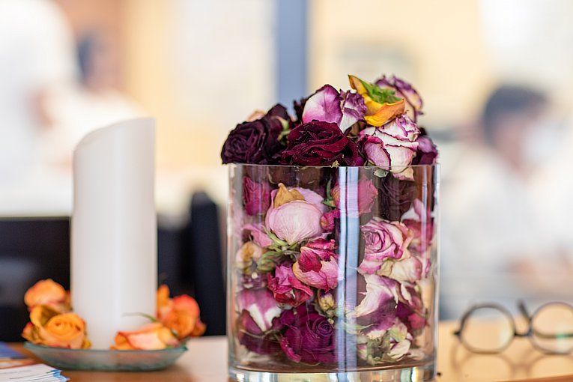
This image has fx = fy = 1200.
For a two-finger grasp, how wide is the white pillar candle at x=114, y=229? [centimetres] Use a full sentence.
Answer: From the image, the width of the white pillar candle at x=114, y=229 is estimated at 7.3 centimetres.
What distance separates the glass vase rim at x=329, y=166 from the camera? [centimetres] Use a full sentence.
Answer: The depth of the glass vase rim at x=329, y=166 is 94.3 centimetres.
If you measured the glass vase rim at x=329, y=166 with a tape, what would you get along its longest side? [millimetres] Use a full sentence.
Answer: The span of the glass vase rim at x=329, y=166 along its longest direction is 174 millimetres.
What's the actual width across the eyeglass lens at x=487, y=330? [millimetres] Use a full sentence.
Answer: The true width of the eyeglass lens at x=487, y=330 is 47 millimetres.
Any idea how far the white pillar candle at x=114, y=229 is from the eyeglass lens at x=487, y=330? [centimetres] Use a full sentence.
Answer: Measured point to point, the white pillar candle at x=114, y=229 and the eyeglass lens at x=487, y=330 are 44.4 centimetres apart.
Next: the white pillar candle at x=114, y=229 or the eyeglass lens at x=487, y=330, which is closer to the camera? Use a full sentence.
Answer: Weighing the white pillar candle at x=114, y=229 against the eyeglass lens at x=487, y=330 for camera distance, the nearer is the white pillar candle.
